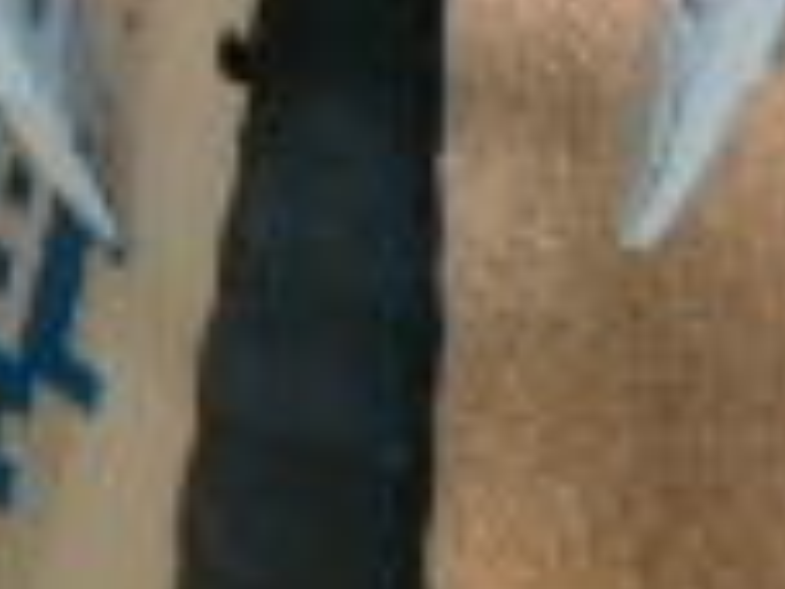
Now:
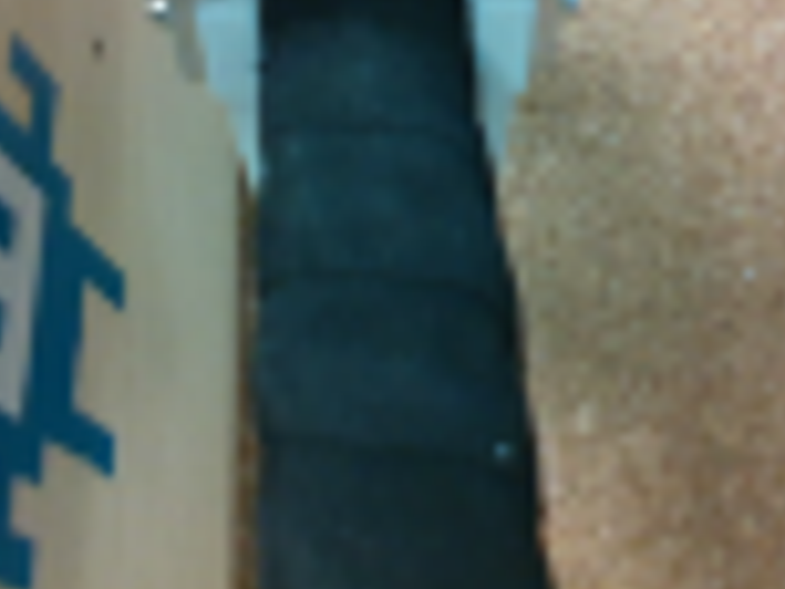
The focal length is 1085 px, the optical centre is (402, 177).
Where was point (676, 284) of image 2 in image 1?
[475, 301]
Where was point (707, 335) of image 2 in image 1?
[491, 351]
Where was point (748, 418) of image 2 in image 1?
[508, 430]
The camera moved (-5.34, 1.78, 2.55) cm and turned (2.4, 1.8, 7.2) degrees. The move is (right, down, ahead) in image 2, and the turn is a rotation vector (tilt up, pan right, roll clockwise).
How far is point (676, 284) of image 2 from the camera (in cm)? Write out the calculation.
Match in image 1: (475, 301)
Lens distortion: small
Without the rotation = (475, 301) rotated by (-2.4, -1.8, -7.2) degrees = (459, 339)
Shift in x = 459 − 676 = -217 px
Pixels from centre = 459 − 402 = 57 px
Depth = (focal length × move right − pixels from centre × move ahead) / shift = (1085 × (-5.34) − 57 × 2.55) / (-217) = (-5793.9 − 145.35) / (-217) = -5939.25 / (-217) = 27.4 cm
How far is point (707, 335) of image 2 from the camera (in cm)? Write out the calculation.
Match in image 1: (491, 351)
Lens distortion: small
Without the rotation = (491, 351) rotated by (-2.4, -1.8, -7.2) degrees = (481, 387)
Shift in x = 481 − 707 = -226 px
Pixels from centre = 481 − 402 = 79 px
Depth = (focal length × move right − pixels from centre × move ahead) / shift = (1085 × (-5.34) − 79 × 2.55) / (-226) = (-5793.9 − 201.45) / (-226) = -5995.35 / (-226) = 26.5 cm
